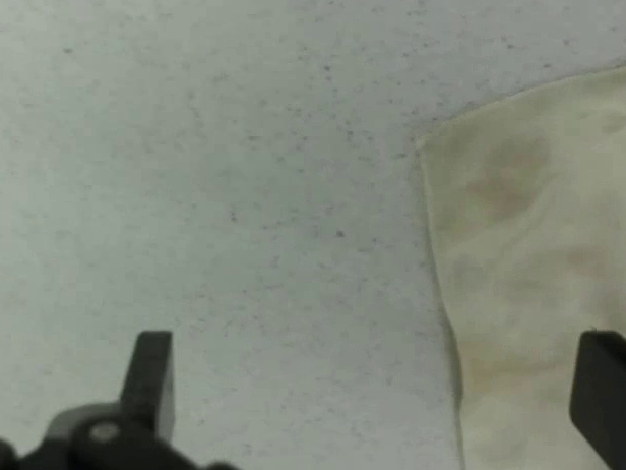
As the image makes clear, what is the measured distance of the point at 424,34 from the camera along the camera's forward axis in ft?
0.997

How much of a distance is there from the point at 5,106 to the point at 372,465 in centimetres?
26.7

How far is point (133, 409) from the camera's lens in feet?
0.399

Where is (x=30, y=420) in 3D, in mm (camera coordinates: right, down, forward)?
(-146, 96, 369)

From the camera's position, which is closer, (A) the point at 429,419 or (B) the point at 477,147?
(B) the point at 477,147

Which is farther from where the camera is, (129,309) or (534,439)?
(534,439)

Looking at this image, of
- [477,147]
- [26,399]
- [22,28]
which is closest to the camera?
[22,28]

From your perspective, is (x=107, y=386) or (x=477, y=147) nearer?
(x=477, y=147)

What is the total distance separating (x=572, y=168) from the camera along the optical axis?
335mm

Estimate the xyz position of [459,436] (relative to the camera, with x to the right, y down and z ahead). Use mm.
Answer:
(78, 108, 407)

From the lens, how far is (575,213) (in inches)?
13.60

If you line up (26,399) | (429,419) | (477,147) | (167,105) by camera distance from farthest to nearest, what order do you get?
(429,419) > (26,399) > (477,147) > (167,105)

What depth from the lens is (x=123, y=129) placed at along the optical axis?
305 mm

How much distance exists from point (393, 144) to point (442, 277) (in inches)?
2.80

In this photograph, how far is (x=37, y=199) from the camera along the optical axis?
1.031 feet

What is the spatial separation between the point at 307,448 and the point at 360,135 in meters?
0.178

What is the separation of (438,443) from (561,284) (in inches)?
4.39

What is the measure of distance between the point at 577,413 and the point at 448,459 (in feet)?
0.870

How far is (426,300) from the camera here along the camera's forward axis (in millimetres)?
365

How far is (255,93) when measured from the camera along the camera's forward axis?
306 millimetres

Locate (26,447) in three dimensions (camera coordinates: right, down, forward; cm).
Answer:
(-15.1, 11.2, 37.7)

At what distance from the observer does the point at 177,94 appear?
30.1 cm

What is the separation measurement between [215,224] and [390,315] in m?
0.098
